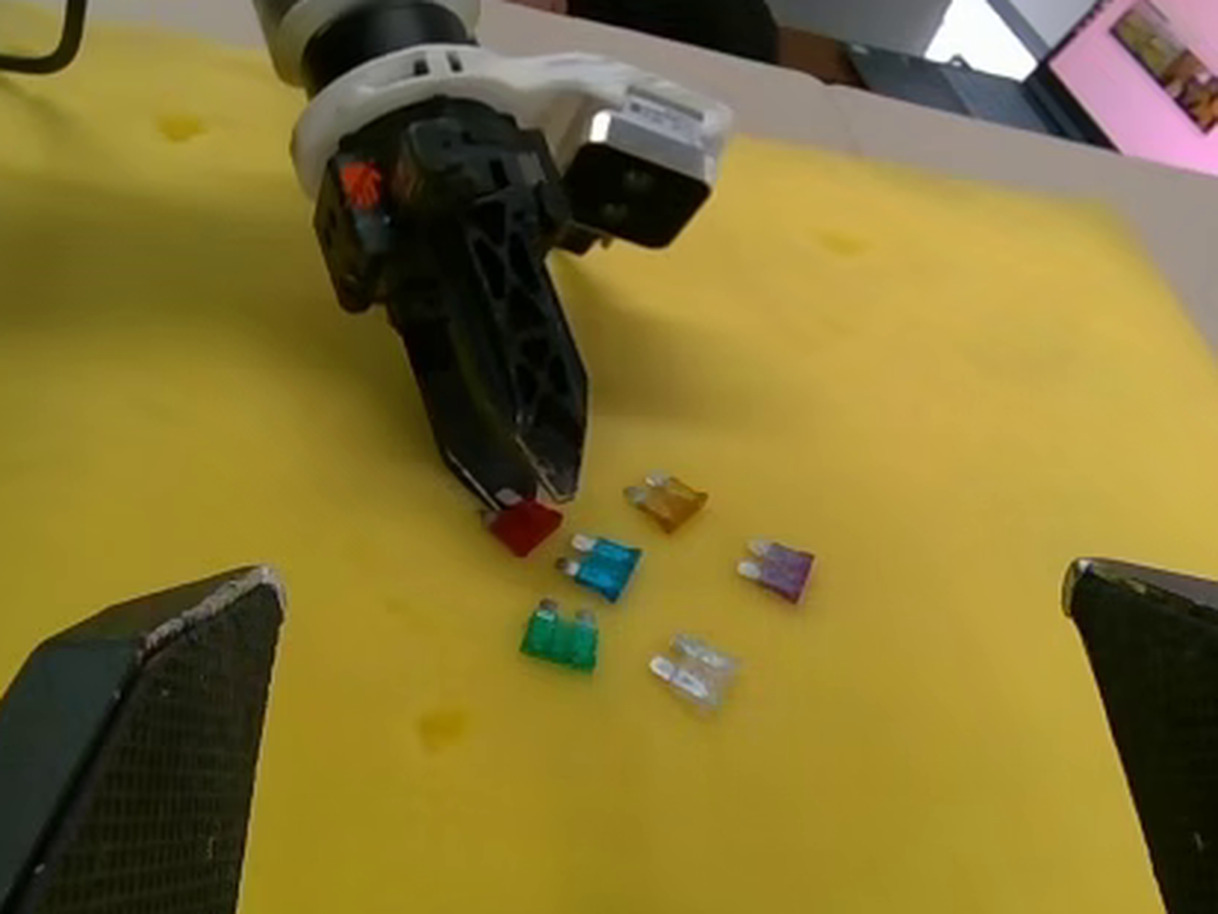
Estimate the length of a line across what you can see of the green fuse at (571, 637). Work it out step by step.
Actual span: about 1.7 cm
Edge pixels: (528, 623), (598, 646)
Span in pixels = sqrt((598 - 528)^2 + (646 - 623)^2) = 74 px
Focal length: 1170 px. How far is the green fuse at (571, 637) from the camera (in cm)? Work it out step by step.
Depth = focal length * actual span / span in pixels = 1170 * 1.7 / 74 = 26.9 cm
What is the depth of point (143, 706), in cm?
7.2
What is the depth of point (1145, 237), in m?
0.569
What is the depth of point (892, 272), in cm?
44.8
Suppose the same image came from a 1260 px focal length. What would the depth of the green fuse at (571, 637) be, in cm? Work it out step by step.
Depth = focal length * actual span / span in pixels = 1260 * 1.7 / 74 = 28.9 cm
